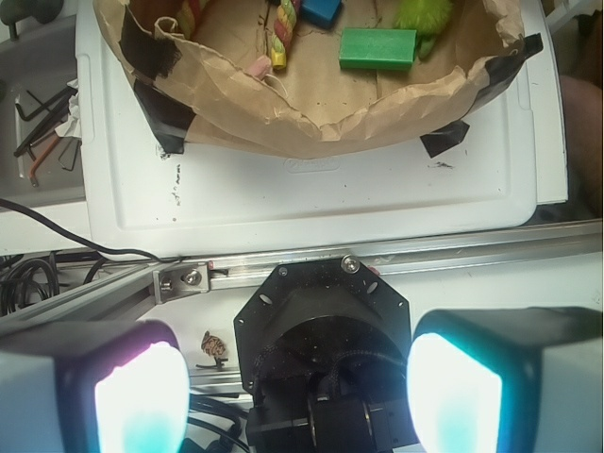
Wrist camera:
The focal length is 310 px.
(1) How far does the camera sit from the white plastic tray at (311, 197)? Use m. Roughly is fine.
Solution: Approx. 0.30 meters.
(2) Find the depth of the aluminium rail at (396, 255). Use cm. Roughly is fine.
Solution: Approx. 29 centimeters.
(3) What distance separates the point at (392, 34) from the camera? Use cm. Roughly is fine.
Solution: Approx. 26 centimeters.
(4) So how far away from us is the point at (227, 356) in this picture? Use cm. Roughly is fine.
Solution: Approx. 32 centimeters.
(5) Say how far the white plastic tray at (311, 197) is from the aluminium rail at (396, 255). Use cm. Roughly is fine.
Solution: Approx. 10 centimeters.
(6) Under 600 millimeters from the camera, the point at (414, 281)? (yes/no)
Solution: Yes.
